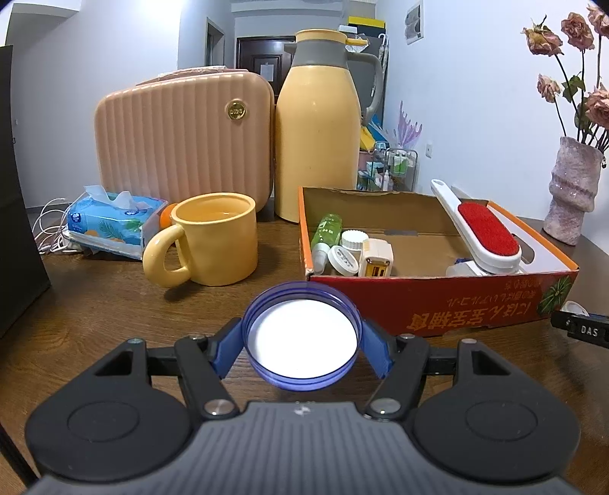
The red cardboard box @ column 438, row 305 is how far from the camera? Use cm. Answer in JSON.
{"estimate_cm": 21.5}
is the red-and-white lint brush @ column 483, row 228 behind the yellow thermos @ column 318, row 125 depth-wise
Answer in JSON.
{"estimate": false}
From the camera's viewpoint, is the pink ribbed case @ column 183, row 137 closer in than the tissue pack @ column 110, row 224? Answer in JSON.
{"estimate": false}
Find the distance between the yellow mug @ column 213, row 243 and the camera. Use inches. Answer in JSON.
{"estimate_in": 10.8}
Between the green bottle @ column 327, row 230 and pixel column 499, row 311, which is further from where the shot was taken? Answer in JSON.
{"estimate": "green bottle @ column 327, row 230"}
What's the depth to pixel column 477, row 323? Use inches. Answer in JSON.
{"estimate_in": 9.2}
